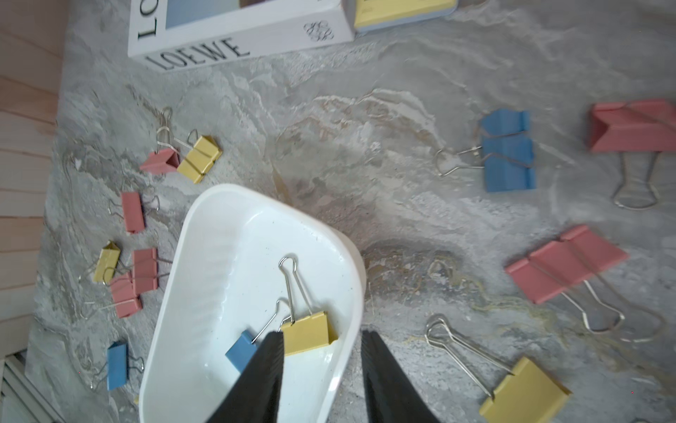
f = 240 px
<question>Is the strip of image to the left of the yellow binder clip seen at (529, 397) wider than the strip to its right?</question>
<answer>Yes</answer>
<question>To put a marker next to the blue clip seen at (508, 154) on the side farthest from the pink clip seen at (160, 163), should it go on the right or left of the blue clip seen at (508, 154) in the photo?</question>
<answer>Right</answer>
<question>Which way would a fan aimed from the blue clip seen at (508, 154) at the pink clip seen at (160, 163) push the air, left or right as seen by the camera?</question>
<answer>Left</answer>
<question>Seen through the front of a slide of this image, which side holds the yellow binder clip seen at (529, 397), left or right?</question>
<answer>Right</answer>
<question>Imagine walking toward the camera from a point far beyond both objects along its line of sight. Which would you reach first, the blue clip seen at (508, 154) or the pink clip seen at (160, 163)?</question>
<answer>The pink clip</answer>
